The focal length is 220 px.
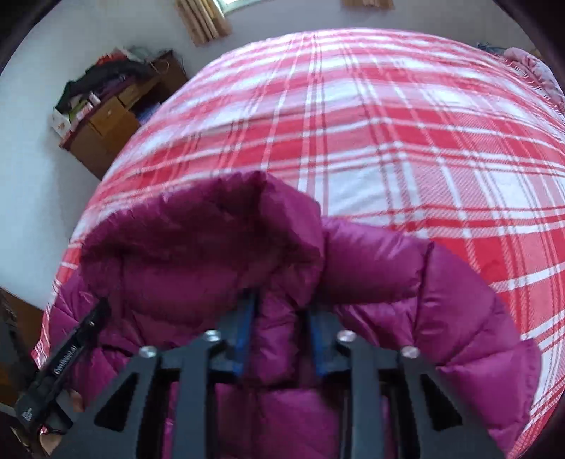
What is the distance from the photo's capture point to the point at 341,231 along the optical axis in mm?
115

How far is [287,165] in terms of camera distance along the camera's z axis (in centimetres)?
18.9

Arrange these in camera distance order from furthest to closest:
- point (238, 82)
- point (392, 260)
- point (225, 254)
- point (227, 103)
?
point (238, 82) > point (227, 103) > point (225, 254) > point (392, 260)

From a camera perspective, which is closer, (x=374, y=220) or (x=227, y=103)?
(x=374, y=220)

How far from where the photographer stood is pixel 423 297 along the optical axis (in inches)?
3.34

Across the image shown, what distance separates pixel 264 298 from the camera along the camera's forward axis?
10.5 cm

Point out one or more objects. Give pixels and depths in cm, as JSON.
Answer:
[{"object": "jacket", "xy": [405, 282], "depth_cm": 9.1}, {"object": "collar", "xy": [211, 232], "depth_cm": 12.4}]

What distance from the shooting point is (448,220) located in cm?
11.3

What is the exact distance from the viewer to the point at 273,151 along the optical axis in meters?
0.205

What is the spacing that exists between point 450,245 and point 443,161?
0.081 metres

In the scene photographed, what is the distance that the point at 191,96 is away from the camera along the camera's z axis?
42.1cm

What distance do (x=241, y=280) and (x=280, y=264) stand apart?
25 mm

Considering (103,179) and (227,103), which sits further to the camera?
(103,179)

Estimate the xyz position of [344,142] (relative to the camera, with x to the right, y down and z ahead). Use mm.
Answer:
(63, -91, 178)

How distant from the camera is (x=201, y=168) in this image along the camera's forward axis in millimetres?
228

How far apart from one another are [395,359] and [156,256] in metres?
0.158

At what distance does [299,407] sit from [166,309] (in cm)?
10.8

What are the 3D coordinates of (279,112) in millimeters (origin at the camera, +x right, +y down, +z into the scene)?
(5, -161, 238)
